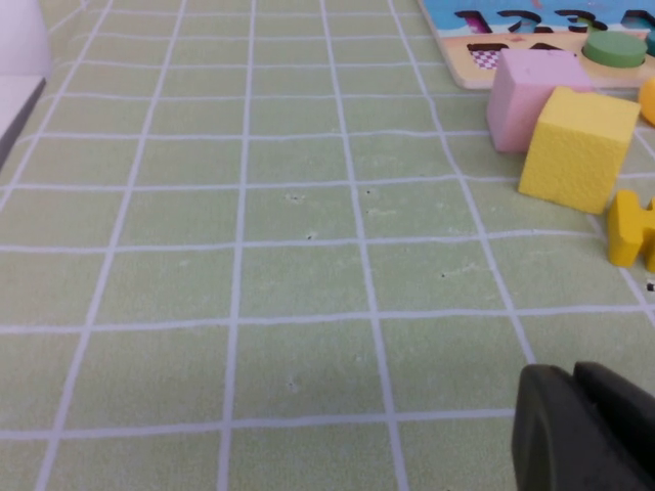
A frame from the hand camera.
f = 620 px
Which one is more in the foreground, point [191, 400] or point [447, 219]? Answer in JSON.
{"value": "point [191, 400]"}
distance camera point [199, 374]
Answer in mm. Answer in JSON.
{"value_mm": 189}
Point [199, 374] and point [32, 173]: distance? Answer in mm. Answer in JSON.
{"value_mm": 137}
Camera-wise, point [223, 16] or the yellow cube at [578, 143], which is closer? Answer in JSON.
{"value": "yellow cube at [578, 143]"}
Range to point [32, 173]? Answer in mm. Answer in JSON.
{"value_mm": 268}
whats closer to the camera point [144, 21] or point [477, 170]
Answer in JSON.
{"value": "point [477, 170]"}
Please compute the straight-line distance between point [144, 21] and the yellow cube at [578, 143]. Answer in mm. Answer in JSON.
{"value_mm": 286}
